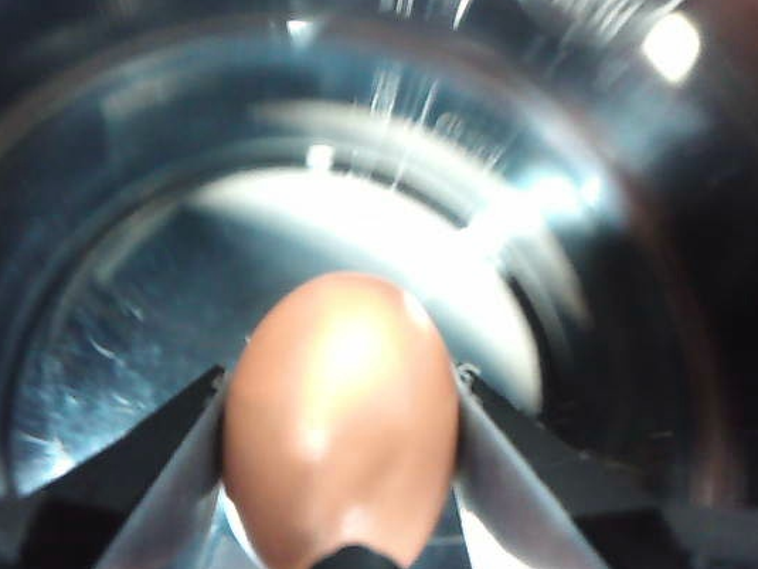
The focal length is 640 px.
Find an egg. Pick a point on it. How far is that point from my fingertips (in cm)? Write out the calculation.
Where the fingertips would meet: at (346, 381), depth ≈ 13.4 cm
Egg: at (340, 422), depth ≈ 9.8 cm
Forward = object depth - fingertip depth = 9.8 - 13.4 = -3.6 cm
Right of the fingertips ≈ -0.1 cm
Down from the fingertips ≈ -0.1 cm
Distance = sqrt(forward^2 + right^2 + down^2) = sqrt((-3.6)^2 + (-0.1)^2 + (-0.1)^2) = 3.6 cm
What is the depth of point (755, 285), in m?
0.118
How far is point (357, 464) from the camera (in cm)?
9.6
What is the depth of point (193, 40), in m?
0.149
